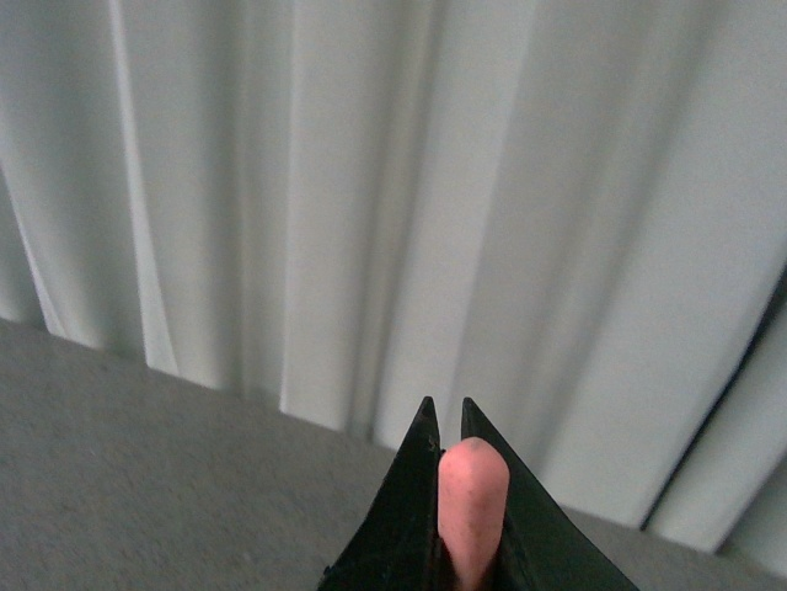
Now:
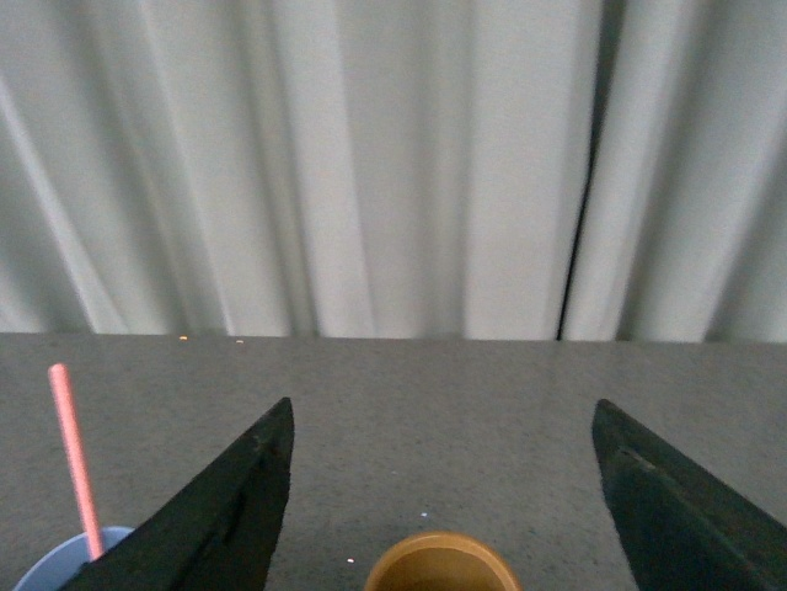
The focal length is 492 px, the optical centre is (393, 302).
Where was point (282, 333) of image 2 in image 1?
[335, 424]
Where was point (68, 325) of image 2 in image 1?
[123, 346]
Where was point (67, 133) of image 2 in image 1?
[176, 174]
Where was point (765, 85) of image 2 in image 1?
out of view
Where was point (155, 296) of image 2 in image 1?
[216, 348]
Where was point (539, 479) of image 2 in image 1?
out of view
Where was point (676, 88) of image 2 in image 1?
out of view
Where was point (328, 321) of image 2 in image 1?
[389, 430]
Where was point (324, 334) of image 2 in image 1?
[379, 439]
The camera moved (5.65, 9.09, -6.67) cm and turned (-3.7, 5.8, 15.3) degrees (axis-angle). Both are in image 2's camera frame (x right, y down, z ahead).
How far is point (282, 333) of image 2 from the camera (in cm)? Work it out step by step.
Same point in image 1: (335, 424)
Lens distortion: small
With the camera's turn undone = (335, 424) rotated by (3.7, -5.8, -15.3) degrees = (316, 410)
Shift in y = 410 − 333 = 77 px
Pixels from centre = 410 − 302 = 108 px
Depth = (focal length × move down − pixels from centre × move ahead) ÷ shift = (492 × 9.09 − 108 × (-6.67)) ÷ 77 = (4472.28 − (-720.36)) ÷ 77 = 5192.64 ÷ 77 = 67.4 cm
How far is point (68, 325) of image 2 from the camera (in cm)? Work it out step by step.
Same point in image 1: (123, 346)
Lens distortion: small
With the camera's turn undone = (123, 346) rotated by (3.7, -5.8, -15.3) degrees = (76, 396)
Shift in y = 396 − 325 = 71 px
Pixels from centre = 396 − 302 = 94 px
Depth = (focal length × move down − pixels from centre × move ahead) ÷ shift = (492 × 9.09 − 94 × (-6.67)) ÷ 71 = (4472.28 − (-626.98)) ÷ 71 = 5099.26 ÷ 71 = 71.8 cm
